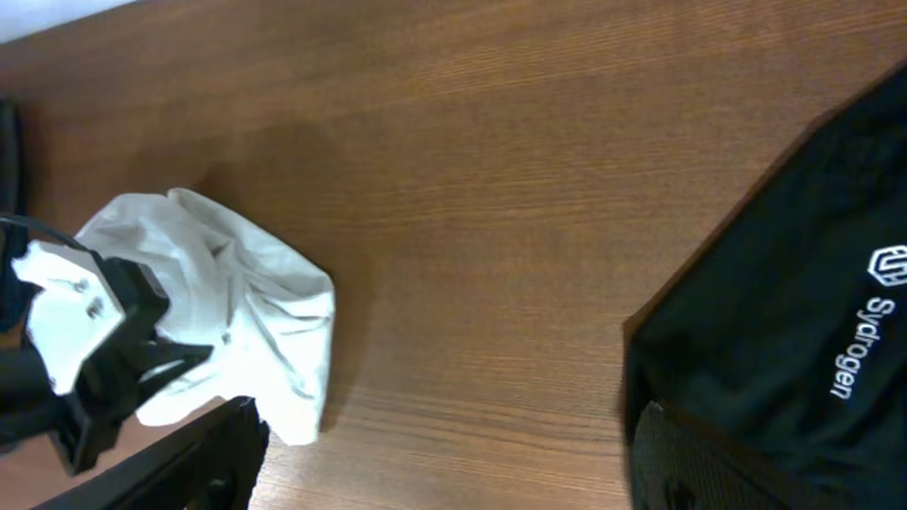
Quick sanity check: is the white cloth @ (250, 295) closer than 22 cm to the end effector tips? no
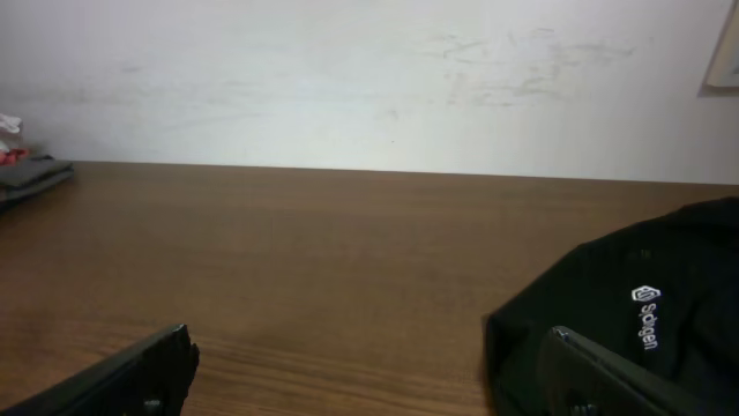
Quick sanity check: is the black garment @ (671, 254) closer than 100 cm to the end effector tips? yes
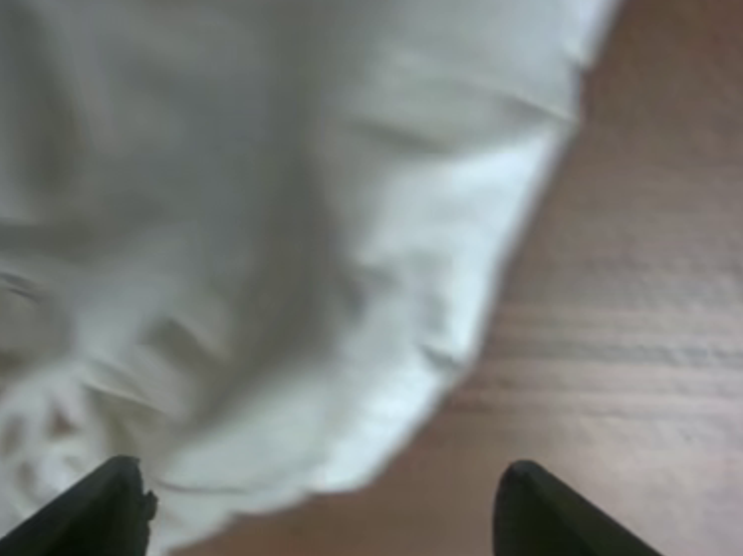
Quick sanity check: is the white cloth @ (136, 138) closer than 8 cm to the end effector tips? no
